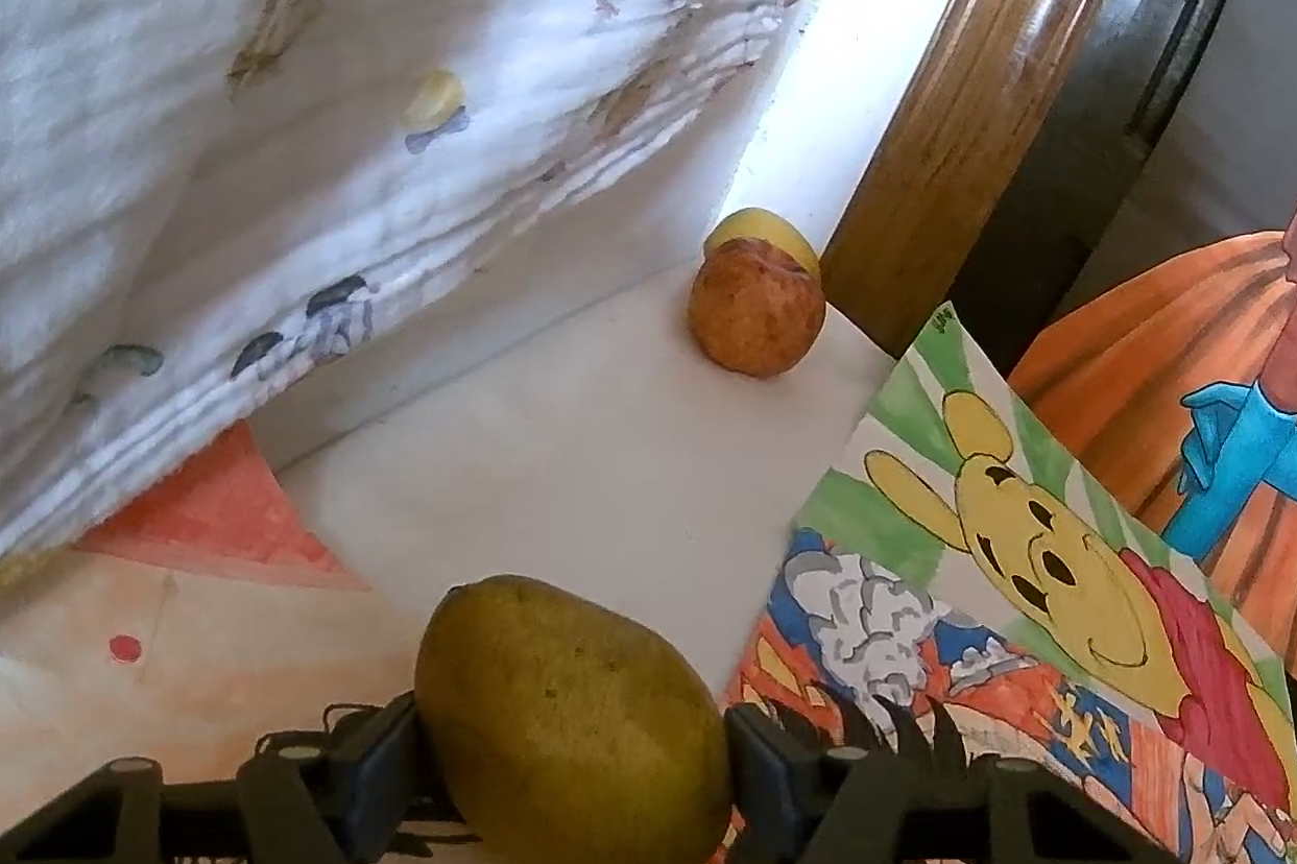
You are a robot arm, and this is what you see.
Query: What width must the gripper clear to close on the orange-red fruit at column 754, row 305?
A. 6.1 cm
B. 13.2 cm
Result: A
Query: what's the real distance the orange-red fruit at column 754, row 305 to the yellowish fruit at column 575, row 738
A. 25.7 cm
B. 14.9 cm
C. 8.7 cm
Result: A
Query: closest to cam between the yellowish fruit at column 575, row 738 and the orange-red fruit at column 754, row 305?
A. the yellowish fruit
B. the orange-red fruit
Result: A
